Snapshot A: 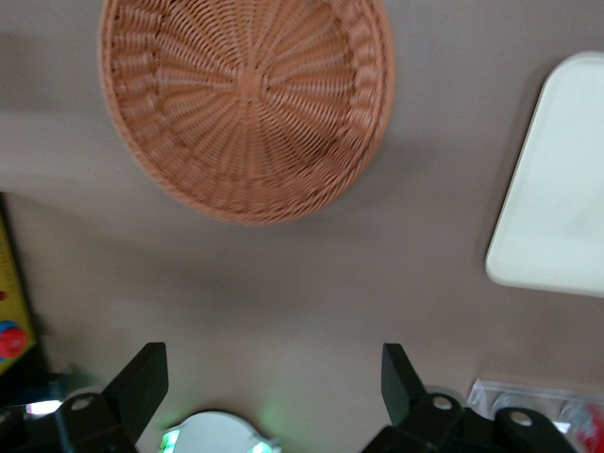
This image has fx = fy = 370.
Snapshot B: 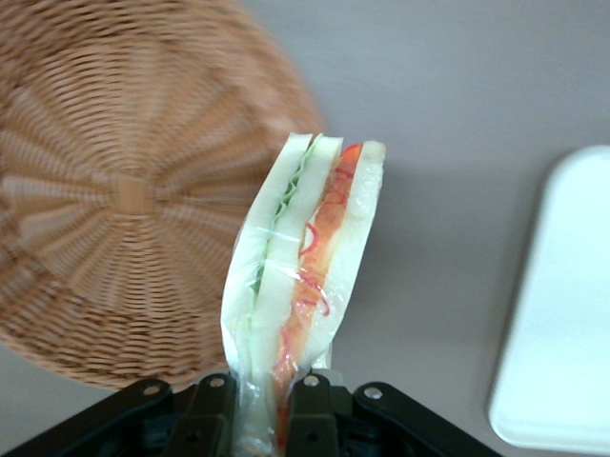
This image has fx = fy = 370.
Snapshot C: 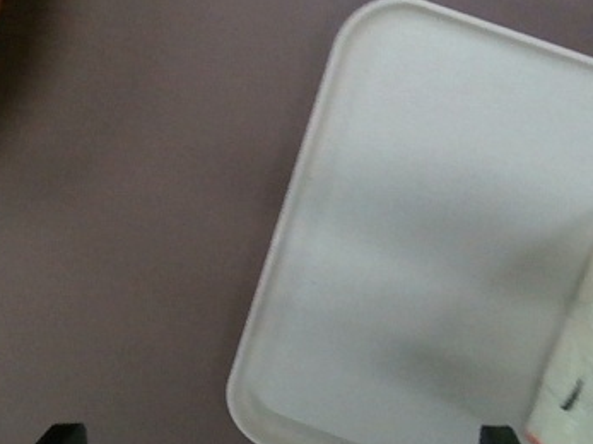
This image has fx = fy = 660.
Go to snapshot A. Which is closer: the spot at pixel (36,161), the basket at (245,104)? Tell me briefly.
The basket at (245,104), I think.
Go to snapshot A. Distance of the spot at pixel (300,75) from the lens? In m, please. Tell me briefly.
Roughly 0.389m.
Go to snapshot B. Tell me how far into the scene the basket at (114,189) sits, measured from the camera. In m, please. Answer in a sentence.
Its depth is about 0.278m.
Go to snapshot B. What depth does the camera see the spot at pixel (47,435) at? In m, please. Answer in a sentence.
I'd say 0.093m.
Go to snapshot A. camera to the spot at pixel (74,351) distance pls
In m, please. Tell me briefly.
Depth: 0.605m.
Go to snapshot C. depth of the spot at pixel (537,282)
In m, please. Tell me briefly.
0.343m or so.
